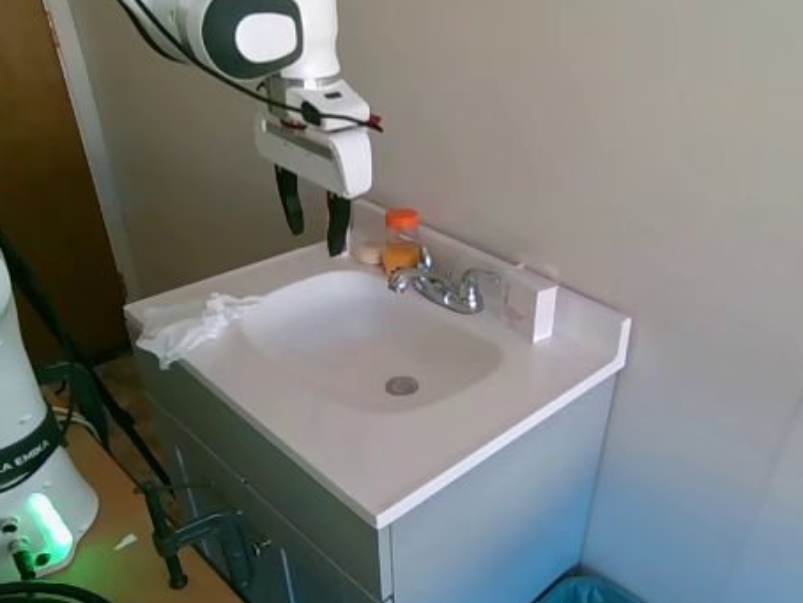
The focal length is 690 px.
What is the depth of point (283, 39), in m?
0.714
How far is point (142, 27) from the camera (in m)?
0.742
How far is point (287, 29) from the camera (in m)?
0.712
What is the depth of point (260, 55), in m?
0.704
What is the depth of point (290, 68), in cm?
76.7
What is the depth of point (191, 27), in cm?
68.6
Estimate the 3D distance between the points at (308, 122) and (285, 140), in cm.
8.5
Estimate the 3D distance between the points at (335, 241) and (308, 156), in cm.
10.9
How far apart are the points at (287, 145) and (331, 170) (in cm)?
8.8
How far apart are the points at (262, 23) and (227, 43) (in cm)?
4.1
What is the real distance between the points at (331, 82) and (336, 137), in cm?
7.1
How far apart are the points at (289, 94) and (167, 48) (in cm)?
13.1
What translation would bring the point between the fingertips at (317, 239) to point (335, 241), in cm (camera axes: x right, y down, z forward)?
3.2, 1.1, -4.1
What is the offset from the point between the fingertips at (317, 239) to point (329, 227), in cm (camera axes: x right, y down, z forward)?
2.8, -0.4, -5.4
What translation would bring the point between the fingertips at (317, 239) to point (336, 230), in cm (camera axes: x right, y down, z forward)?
3.6, 0.0, -5.1
